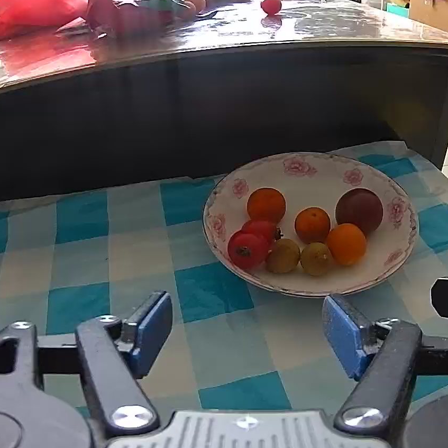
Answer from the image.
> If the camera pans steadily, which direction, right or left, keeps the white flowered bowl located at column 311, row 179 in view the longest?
right
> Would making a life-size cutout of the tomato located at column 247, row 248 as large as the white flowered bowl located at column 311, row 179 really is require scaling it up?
yes
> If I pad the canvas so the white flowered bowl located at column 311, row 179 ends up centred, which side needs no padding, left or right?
left
